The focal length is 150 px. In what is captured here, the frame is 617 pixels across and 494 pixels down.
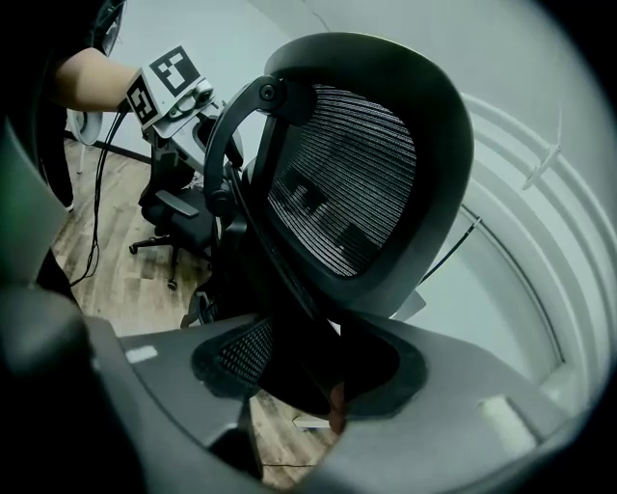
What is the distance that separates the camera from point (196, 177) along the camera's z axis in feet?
2.99

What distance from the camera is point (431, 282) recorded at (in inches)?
36.17

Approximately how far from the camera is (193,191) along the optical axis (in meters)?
0.94

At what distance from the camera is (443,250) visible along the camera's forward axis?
0.90 meters

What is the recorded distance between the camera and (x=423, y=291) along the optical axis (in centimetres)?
94.3

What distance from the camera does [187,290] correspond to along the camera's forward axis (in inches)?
32.28

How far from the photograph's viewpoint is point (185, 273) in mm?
888

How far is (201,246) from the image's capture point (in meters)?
0.71

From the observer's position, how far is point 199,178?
930mm
